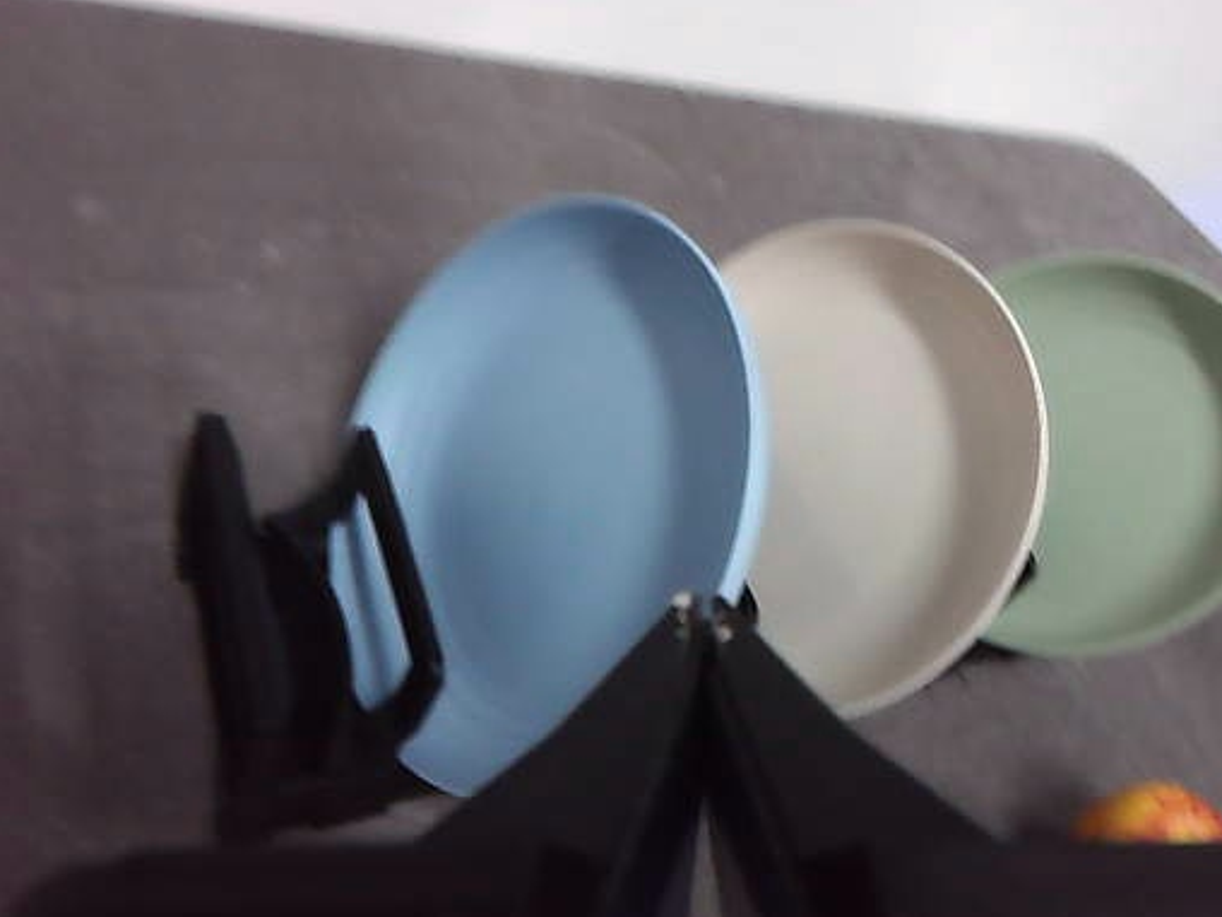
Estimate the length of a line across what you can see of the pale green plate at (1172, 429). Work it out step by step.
Actual size ≈ 18.8 cm
Edges: (1139, 645), (1147, 260)
Apparent size = sqrt((1147 - 1139)^2 + (645 - 260)^2) = 385 px
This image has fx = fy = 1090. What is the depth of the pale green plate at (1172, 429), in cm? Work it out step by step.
Distance = focal length * actual size / apparent size = 1090 * 18.8 / 385 = 53.2 cm
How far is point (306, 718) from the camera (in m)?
0.368
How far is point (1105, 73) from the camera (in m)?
1.084
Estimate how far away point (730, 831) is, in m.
0.103
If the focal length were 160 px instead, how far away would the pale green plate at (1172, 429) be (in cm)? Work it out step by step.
Distance = focal length * actual size / apparent size = 160 * 18.8 / 385 = 7.8 cm
